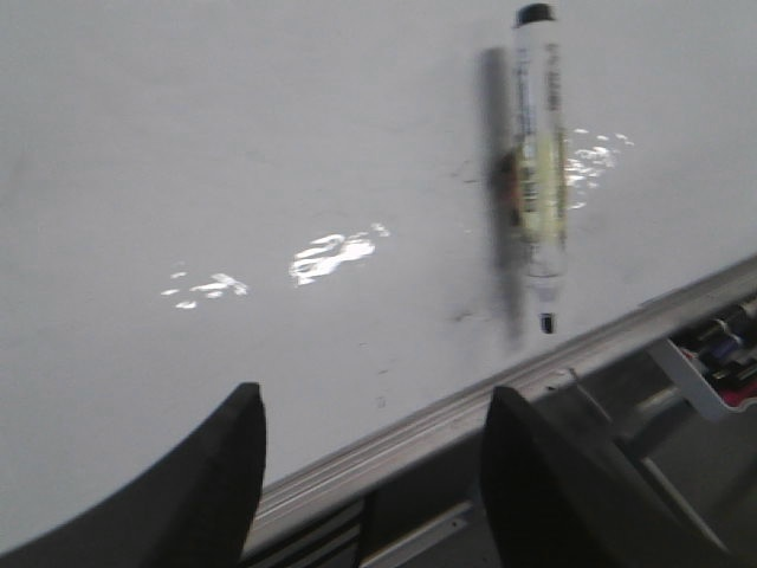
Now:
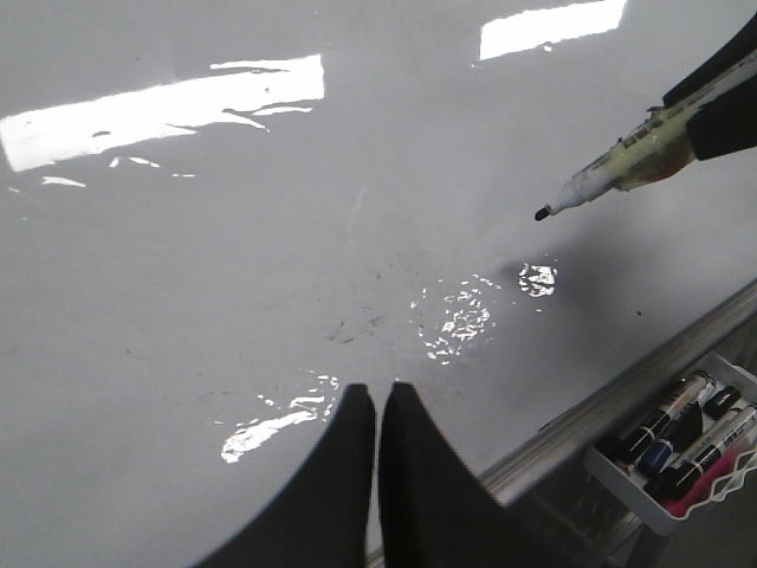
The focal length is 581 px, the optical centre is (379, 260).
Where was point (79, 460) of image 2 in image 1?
[198, 255]
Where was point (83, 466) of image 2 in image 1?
[201, 262]
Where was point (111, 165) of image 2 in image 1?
out of view
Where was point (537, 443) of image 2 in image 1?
[636, 317]
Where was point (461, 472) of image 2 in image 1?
on the gripper
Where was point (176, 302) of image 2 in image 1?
[300, 108]
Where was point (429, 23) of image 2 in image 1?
out of view
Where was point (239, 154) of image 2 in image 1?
out of view
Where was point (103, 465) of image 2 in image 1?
[220, 264]
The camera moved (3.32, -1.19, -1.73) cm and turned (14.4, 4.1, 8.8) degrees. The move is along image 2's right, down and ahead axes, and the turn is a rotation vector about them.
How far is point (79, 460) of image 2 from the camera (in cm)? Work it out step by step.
In image 1: (198, 255)
Lens distortion: small
Corrected for the turn = (198, 255) rotated by (-14.4, -4.1, -8.8) degrees = (157, 439)
Parallax in x = 157 - 79 = 78 px
Pixels from centre = 157 - 379 = -222 px
Depth = (focal length * move right - pixels from centre * move ahead) / parallax = (581 * 3.32 - (-222) * (-1.73)) / 78 = (1928.92 - 384.06) / 78 = 1544.86 / 78 = 19.8 cm
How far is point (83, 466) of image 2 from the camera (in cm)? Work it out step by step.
In image 1: (201, 262)
Lens distortion: small
Corrected for the turn = (201, 262) rotated by (-14.4, -4.1, -8.8) degrees = (160, 446)
Parallax in x = 160 - 83 = 77 px
Pixels from centre = 160 - 379 = -219 px
Depth = (focal length * move right - pixels from centre * move ahead) / parallax = (581 * 3.32 - (-219) * (-1.73)) / 77 = (1928.92 - 378.87) / 77 = 1550.05 / 77 = 20.1 cm
